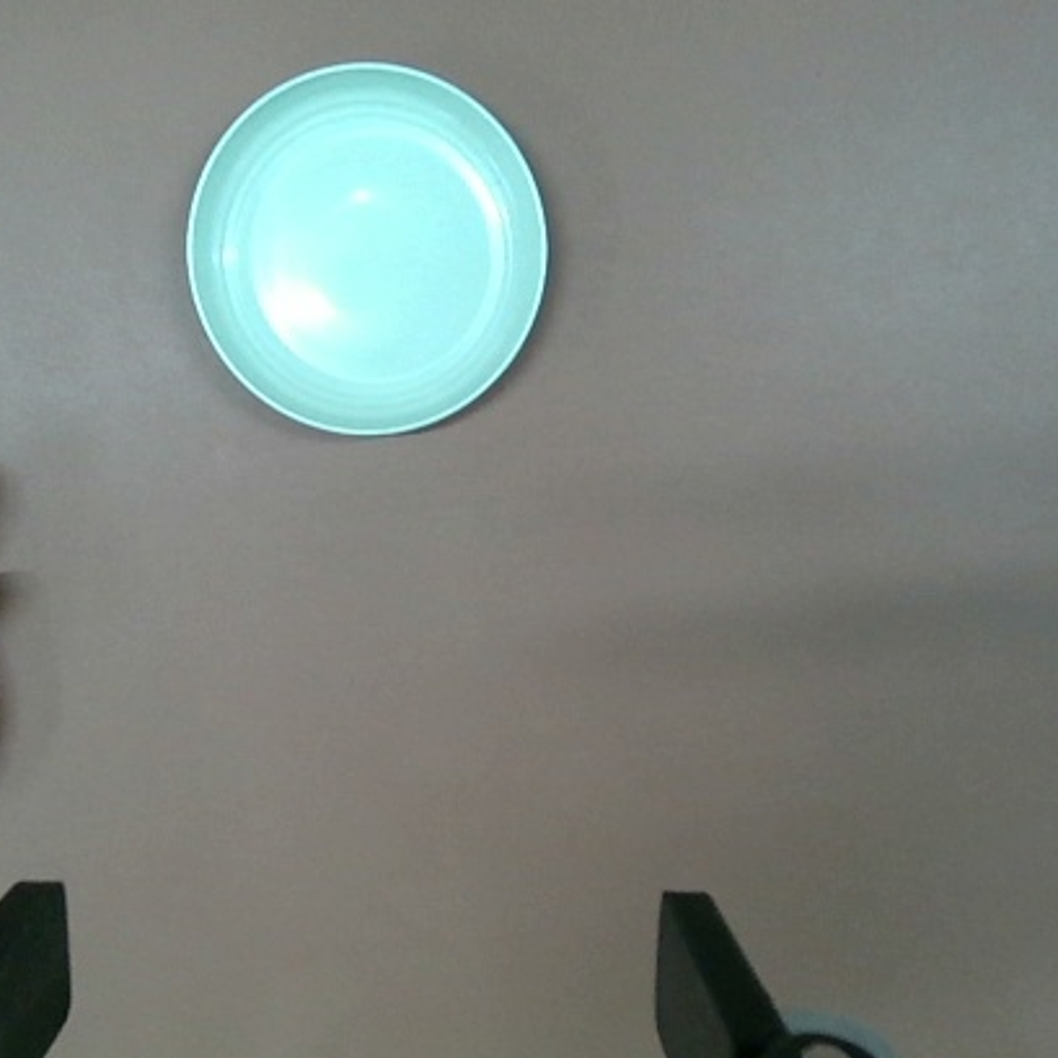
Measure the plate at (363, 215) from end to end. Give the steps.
Physical span ~ 19.9 cm
Endpoints: (367, 63), (367, 433)
Span in the image = 433 - 63 = 370 px
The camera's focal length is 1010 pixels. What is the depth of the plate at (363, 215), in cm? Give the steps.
Distance from the camera = focal length * physical span / span in the image = 1010 * 19.9 / 370 = 54.3 cm
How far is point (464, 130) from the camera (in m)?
0.548
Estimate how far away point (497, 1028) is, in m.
0.657
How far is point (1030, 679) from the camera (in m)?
0.613
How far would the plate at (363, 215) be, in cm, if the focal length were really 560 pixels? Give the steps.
Distance from the camera = focal length * physical span / span in the image = 560 * 19.9 / 370 = 30.1 cm
